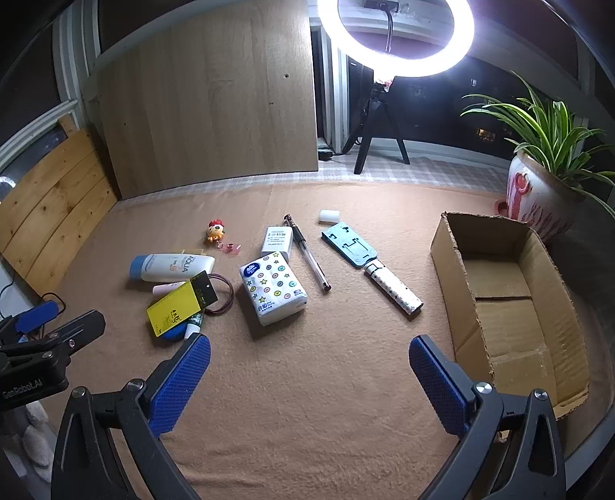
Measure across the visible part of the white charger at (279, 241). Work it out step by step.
True span ~ 3.8 cm
Endpoints: (263, 239), (292, 244)
Span in pixels = sqrt((292 - 263)**2 + (244 - 239)**2) = 29 px
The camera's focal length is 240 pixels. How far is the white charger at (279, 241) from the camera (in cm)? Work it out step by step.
Distance = focal length * true span / span in pixels = 240 * 3.8 / 29 = 31.4 cm
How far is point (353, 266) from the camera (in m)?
0.292
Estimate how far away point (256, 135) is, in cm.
42.2
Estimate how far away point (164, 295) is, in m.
0.266
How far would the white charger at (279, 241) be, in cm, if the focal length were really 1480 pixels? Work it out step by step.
Distance = focal length * true span / span in pixels = 1480 * 3.8 / 29 = 193.9 cm
